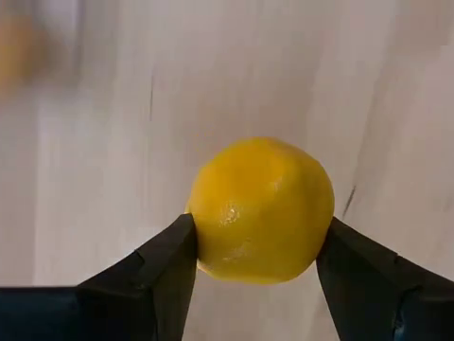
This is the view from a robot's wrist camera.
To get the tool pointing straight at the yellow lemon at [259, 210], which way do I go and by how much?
Left: 0.2 cm, up: 1.6 cm

